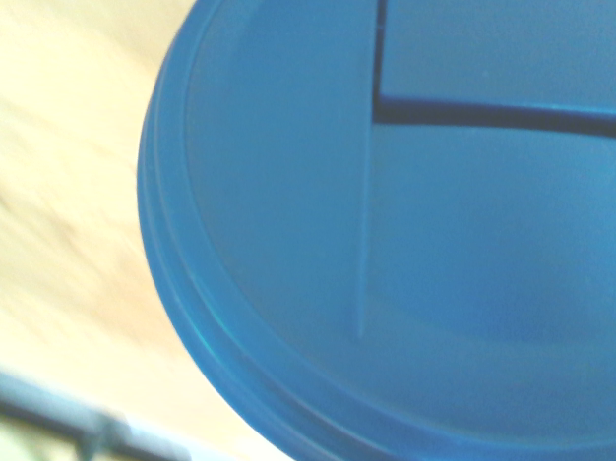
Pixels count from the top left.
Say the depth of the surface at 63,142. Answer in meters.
It's 0.351 m away.
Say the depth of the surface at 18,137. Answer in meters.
It's 0.347 m away.
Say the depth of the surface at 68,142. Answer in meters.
It's 0.351 m away.
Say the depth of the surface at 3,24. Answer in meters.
It's 0.337 m away.
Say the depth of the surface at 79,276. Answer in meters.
It's 0.364 m away.
